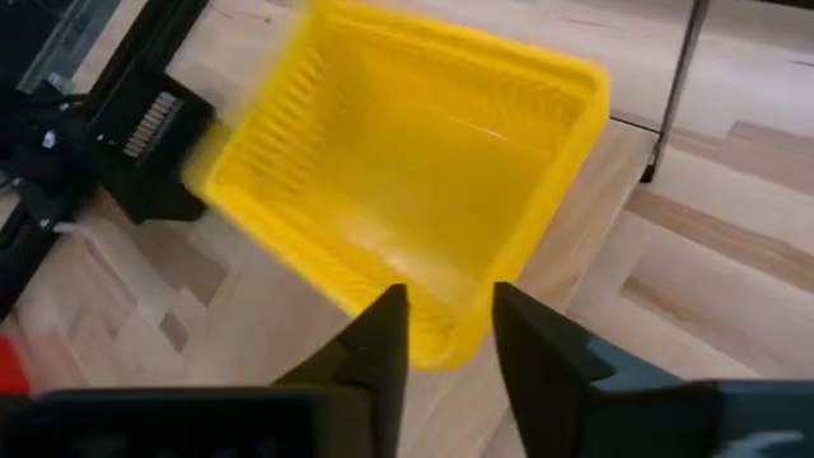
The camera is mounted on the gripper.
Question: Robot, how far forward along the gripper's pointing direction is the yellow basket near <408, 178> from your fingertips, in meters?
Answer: 0.129 meters

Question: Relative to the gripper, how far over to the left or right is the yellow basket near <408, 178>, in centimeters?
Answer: 1.4 centimeters to the left

